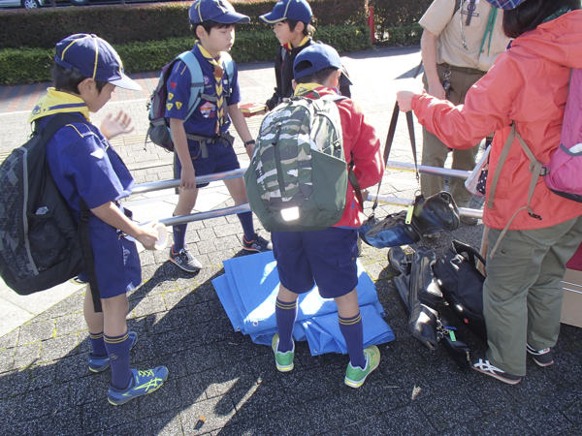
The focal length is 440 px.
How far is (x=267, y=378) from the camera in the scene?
2.58 m

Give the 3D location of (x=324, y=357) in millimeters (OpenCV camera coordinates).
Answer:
(208, 864, 2713)

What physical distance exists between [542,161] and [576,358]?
1408 millimetres

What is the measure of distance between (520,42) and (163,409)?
2532 mm

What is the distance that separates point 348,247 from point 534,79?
111 centimetres

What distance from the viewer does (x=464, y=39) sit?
143 inches

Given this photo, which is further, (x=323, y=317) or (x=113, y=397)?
(x=323, y=317)

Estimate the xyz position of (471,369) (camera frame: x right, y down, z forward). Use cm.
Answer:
(107, 90, 259)

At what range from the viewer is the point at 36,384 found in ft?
8.39

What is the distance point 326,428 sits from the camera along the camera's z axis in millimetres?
2264

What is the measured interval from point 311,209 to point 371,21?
1501 cm

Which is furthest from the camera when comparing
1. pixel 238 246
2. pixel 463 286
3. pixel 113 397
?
pixel 238 246

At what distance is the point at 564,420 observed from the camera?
2275 mm

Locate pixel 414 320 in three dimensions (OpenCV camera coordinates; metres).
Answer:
(0.75, 0.62, 2.65)

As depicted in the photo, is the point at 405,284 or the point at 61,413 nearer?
the point at 61,413

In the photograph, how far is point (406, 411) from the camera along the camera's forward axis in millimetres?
2350

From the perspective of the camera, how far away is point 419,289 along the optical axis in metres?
2.85

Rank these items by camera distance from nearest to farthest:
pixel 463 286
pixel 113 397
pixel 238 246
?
pixel 113 397
pixel 463 286
pixel 238 246

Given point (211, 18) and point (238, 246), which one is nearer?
point (211, 18)

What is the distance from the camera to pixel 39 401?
2.45m

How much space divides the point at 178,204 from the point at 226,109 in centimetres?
85

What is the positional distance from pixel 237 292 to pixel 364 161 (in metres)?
1.48

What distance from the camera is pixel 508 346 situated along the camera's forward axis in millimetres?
2406
